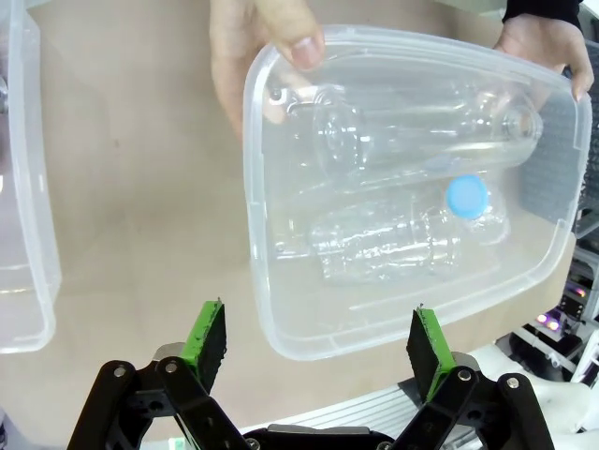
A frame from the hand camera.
The range from the camera to point 429,376 is 0.108 m.
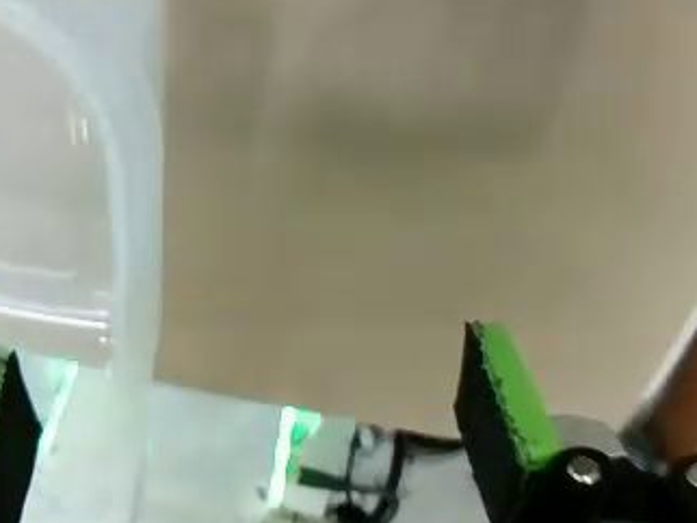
The range from the camera to point 529,59 is 0.226 m.
